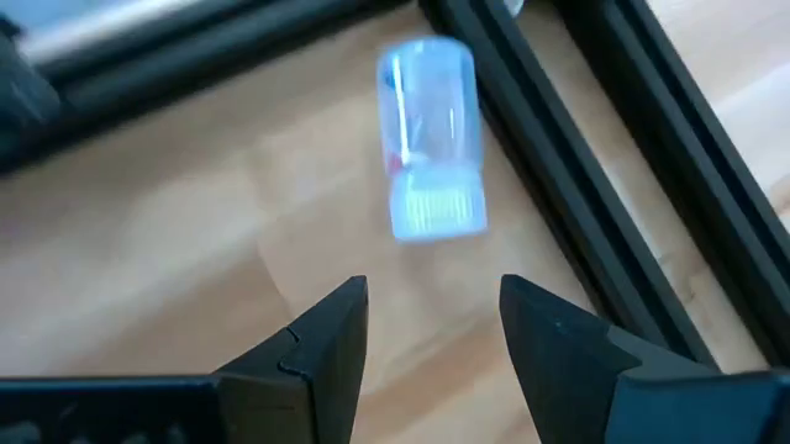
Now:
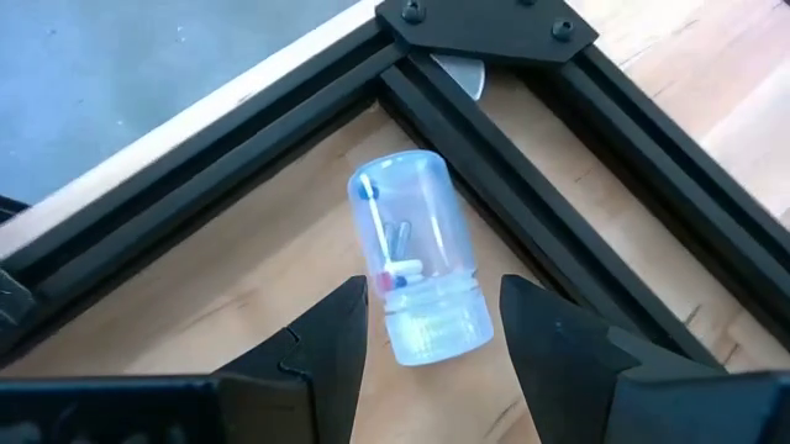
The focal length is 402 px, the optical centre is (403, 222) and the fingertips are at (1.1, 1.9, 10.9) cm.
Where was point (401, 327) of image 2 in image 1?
[403, 201]
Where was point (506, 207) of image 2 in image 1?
[523, 124]
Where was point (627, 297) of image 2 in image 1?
[619, 237]
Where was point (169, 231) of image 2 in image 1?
[192, 80]
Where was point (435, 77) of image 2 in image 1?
out of view
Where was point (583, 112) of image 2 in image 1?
[609, 53]
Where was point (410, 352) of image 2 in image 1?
[408, 227]
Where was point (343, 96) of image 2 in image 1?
out of view
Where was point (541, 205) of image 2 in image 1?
[555, 128]
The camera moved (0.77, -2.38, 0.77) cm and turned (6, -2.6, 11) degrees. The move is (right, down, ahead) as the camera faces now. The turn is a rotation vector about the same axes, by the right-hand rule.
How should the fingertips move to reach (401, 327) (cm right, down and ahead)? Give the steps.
Match in image 1: (403, 201)
Lens distortion: small
Corrected for the turn = (403, 201) rotated by (-6, 2.6, -11) degrees = (421, 242)
Disparity in y = 242 − 327 = -85 px
Pixels from centre = 242 − 222 = 20 px
Depth = (focal length × move down − pixels from centre × move ahead) ÷ disparity = (402 × (-2.38) − 20 × 0.77) ÷ (-85) = (-956.76 − 15.4) ÷ (-85) = -972.16 ÷ (-85) = 11.4 cm
Right of the camera = (x − centre x) × depth ÷ focal length = (401 − 403) × 11.4 ÷ 402 = -0.1 cm
Down from the camera = (y − centre y) × depth ÷ focal length = (327 − 222) × 11.4 ÷ 402 = 3.0 cm
From the fingertips = (right, down, depth) − fingertips = (-0.1, 3.0, 11.4) − (1.1, 1.9, 10.9) = (-1.2, 1.1, 0.5) cm
Between the fingers? maybe
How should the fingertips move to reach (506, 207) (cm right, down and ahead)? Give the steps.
Match in image 1: (523, 124)
Lens distortion: small
Corrected for the turn = (523, 124) rotated by (-6, 2.6, -11) degrees = (523, 144)
Disparity in y = 144 − 207 = -63 px
Pixels from centre = 144 − 222 = -78 px
Depth = (focal length × move down − pixels from centre × move ahead) ÷ disparity = (402 × (-2.38) − (-78) × 0.77) ÷ (-63) = (-956.76 − (-60.06)) ÷ (-63) = -896.7 ÷ (-63) = 14.2 cm
Right of the camera = (x − centre x) × depth ÷ focal length = (506 − 403) × 14.2 ÷ 402 = 3.6 cm
Down from the camera = (y − centre y) × depth ÷ focal length = (207 − 222) × 14.2 ÷ 402 = -0.5 cm
From the fingertips = (right, down, depth) − fingertips = (3.6, -0.5, 14.2) − (1.1, 1.9, 10.9) = (2.5, -2.4, 3.3) cm
Between the fingers? no
